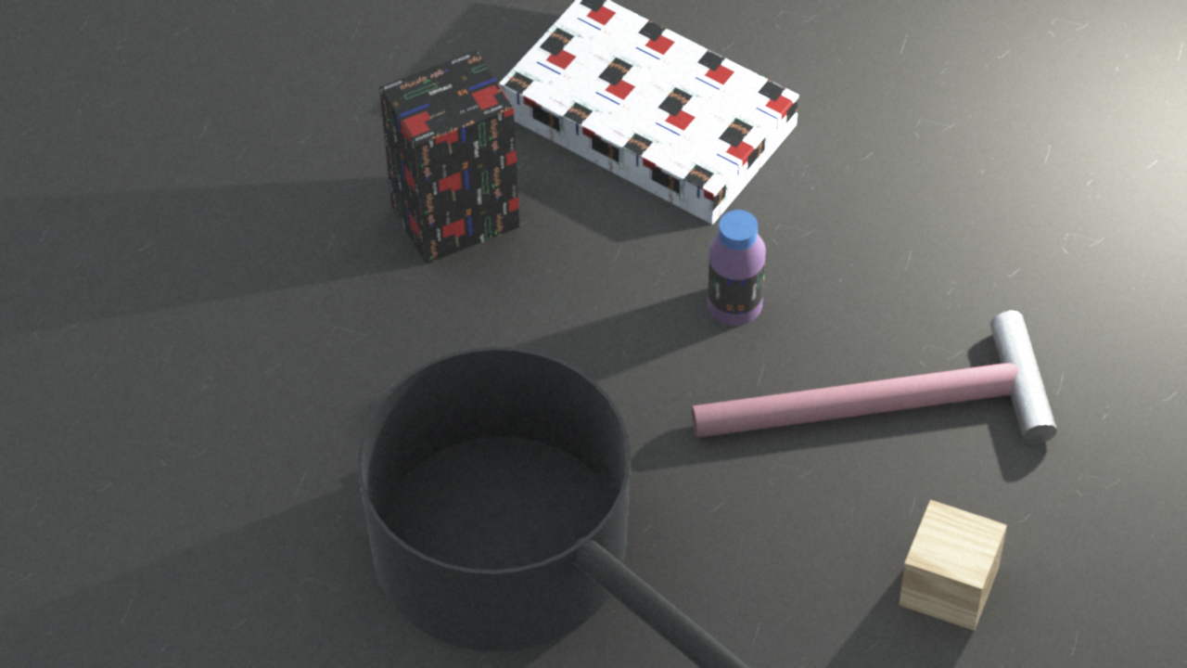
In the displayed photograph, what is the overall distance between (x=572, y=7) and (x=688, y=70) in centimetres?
12.1

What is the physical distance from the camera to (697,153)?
8.098ft

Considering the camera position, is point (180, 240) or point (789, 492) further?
point (180, 240)

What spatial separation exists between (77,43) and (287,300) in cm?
34.3

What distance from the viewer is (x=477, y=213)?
7.983 ft

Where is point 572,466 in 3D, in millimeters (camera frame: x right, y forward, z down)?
(-16, 2330, 102)

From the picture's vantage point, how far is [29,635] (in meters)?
2.25

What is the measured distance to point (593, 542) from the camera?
2160mm

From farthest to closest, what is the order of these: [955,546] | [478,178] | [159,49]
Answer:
[159,49]
[478,178]
[955,546]

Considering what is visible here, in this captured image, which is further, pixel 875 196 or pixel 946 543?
pixel 875 196

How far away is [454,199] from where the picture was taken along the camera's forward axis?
240.6 cm

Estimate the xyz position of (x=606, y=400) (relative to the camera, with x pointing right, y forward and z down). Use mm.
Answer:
(9, 2233, 49)

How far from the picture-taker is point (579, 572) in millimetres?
2185

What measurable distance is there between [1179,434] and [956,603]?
0.835ft

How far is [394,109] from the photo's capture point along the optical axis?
235.2 centimetres

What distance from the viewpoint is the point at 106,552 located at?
2292 millimetres

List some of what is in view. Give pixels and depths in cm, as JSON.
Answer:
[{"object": "cube", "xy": [951, 565], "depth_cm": 220.8}, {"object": "hammer", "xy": [902, 393], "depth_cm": 234.4}]

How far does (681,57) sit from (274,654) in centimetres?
63.6
